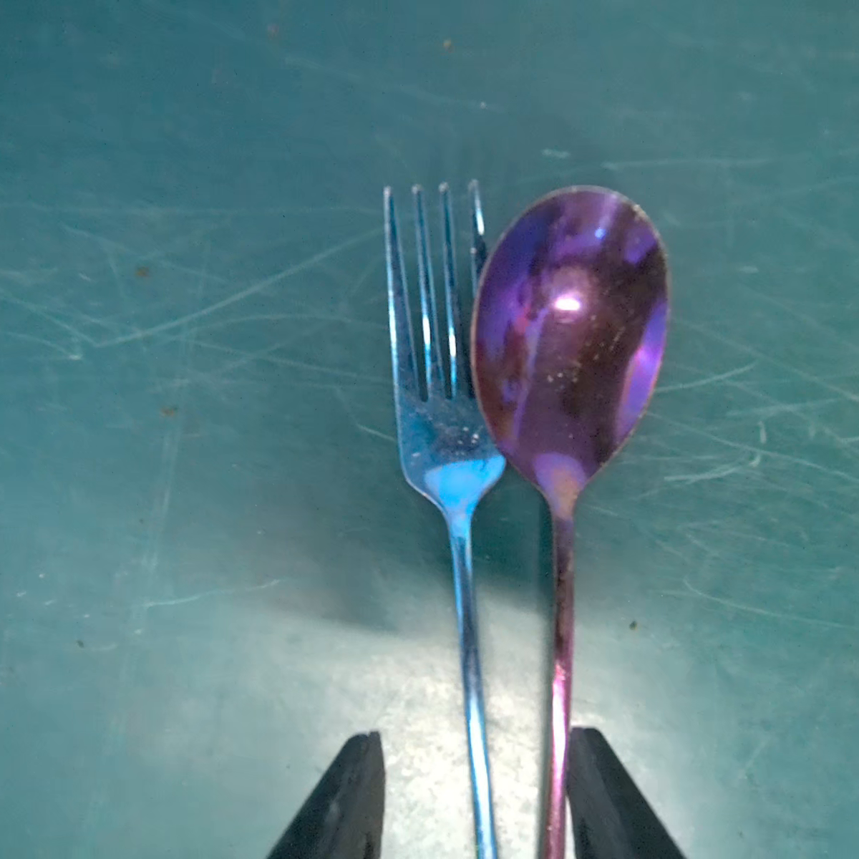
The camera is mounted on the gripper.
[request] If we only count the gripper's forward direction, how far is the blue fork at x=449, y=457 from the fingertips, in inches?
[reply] Around 1.3 inches
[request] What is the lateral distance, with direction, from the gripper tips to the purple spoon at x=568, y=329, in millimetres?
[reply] Right by 18 millimetres
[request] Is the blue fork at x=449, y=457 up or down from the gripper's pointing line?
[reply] Up
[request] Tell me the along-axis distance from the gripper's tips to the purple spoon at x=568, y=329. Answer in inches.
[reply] Around 1.4 inches
